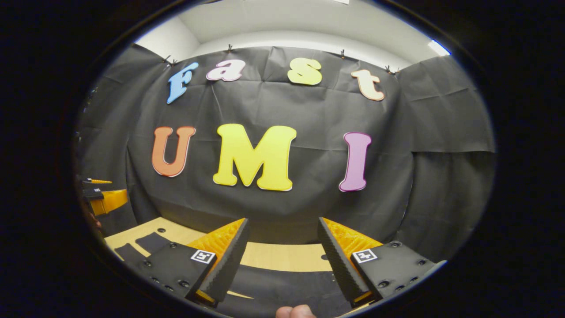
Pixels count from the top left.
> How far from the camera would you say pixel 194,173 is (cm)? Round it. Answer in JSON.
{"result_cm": 55}
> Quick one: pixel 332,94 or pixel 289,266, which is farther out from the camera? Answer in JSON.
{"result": "pixel 332,94"}
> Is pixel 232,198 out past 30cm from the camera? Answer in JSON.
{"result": true}
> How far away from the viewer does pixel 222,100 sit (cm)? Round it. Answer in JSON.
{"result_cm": 59}
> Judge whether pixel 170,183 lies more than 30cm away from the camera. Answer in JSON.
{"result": true}
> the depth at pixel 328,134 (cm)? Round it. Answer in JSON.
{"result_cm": 62}
